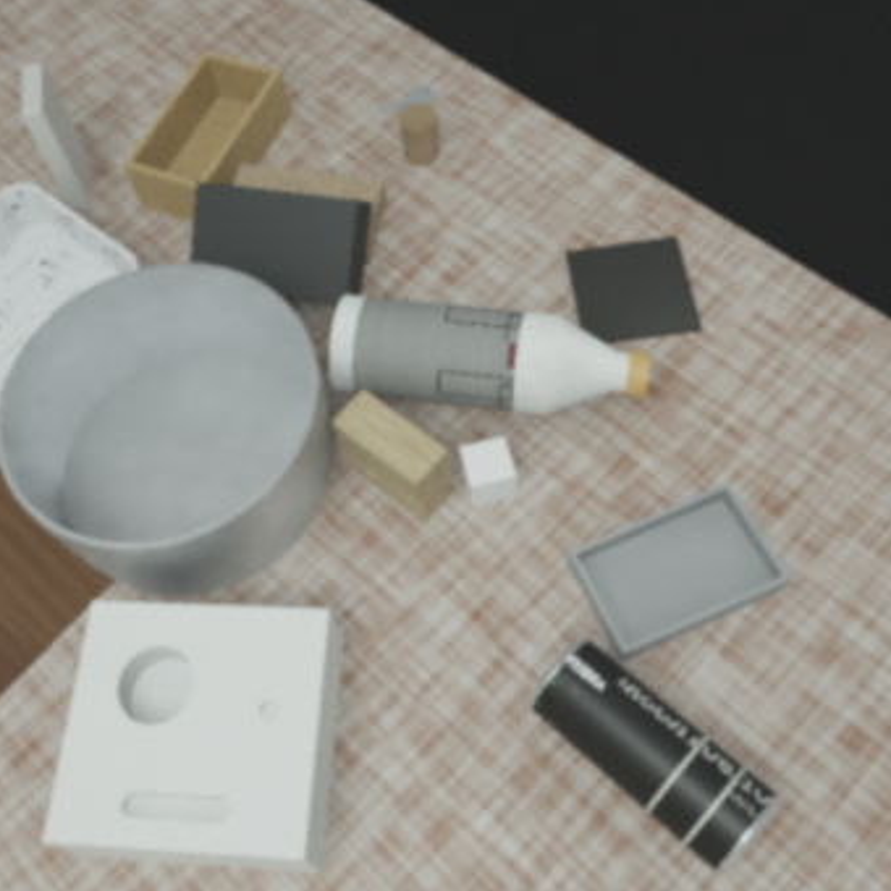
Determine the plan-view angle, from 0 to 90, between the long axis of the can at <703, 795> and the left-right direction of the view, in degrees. 42 deg
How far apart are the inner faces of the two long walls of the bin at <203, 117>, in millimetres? 61 mm
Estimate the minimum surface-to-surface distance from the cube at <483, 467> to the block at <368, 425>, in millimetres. 10 mm
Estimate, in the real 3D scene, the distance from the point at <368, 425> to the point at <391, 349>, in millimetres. 57 mm
